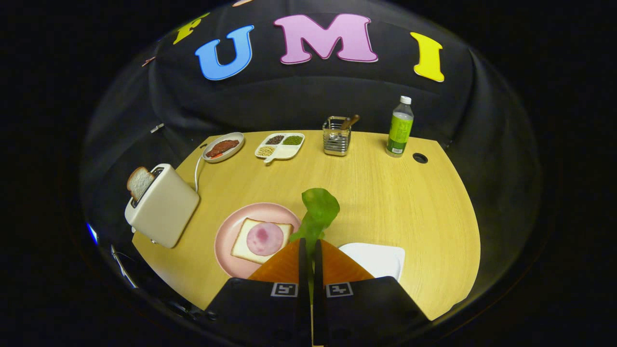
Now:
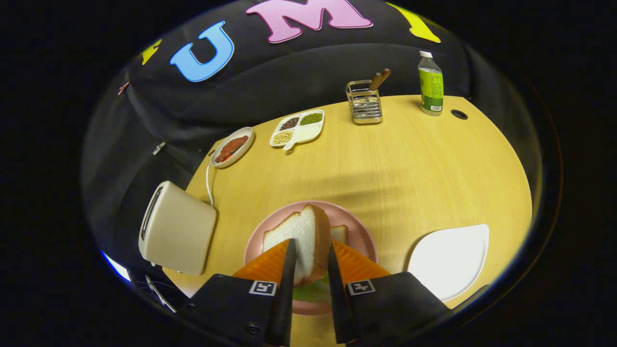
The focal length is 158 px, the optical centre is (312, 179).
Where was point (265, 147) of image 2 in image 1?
[250, 155]
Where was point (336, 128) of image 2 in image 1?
[309, 153]
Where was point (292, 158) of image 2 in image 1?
[269, 170]
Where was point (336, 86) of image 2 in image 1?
[323, 115]
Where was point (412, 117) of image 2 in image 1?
[373, 155]
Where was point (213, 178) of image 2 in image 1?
[201, 169]
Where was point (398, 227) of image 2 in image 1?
[328, 234]
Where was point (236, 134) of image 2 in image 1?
[229, 136]
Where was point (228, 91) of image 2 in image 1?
[233, 96]
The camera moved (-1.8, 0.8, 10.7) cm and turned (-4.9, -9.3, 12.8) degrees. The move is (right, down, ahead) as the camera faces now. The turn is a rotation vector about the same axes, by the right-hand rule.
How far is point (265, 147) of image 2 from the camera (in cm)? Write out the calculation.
In image 1: (250, 155)
Lens distortion: too large to triangulate
Depth by eye ≈ 46.3 cm
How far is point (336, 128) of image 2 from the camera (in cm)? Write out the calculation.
In image 1: (309, 153)
Lens distortion: too large to triangulate
Depth by eye ≈ 39.2 cm
